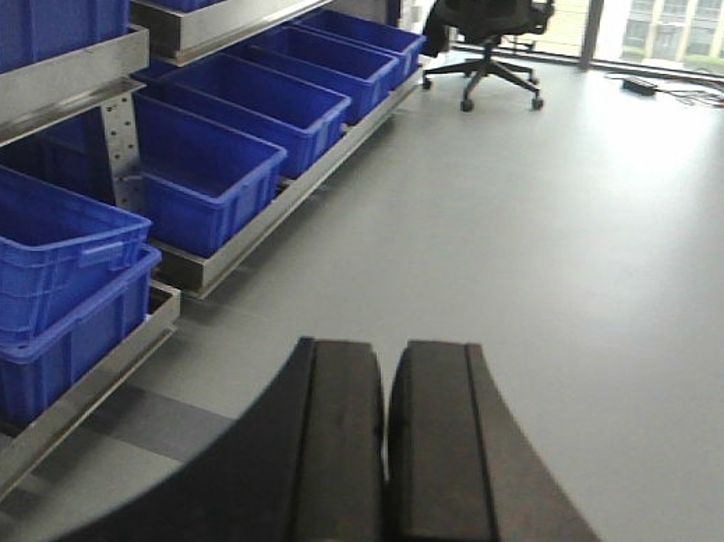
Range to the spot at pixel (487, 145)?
From the viewpoint of this photo, the spot at pixel (487, 145) is 2.75 m away.

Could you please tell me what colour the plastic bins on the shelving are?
Blue

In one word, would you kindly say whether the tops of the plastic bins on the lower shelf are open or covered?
Open

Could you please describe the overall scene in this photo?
The photo shows an indoor space with a smooth grey floor and metal shelving along the left side holding plastic bins. A wheeled office chair stands in the background near large windows. Two dark gripper fingers are visible at the bottom of the view.

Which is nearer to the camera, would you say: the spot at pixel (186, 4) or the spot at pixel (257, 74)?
Checking the spot at pixel (186, 4) against the spot at pixel (257, 74), the one with less depth is the spot at pixel (186, 4).

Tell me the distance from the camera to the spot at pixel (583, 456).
From the viewpoint of this photo, the spot at pixel (583, 456) is 1.37 m away.

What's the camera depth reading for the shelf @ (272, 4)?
Along the camera's viewing axis, the shelf @ (272, 4) is 1.63 m out.

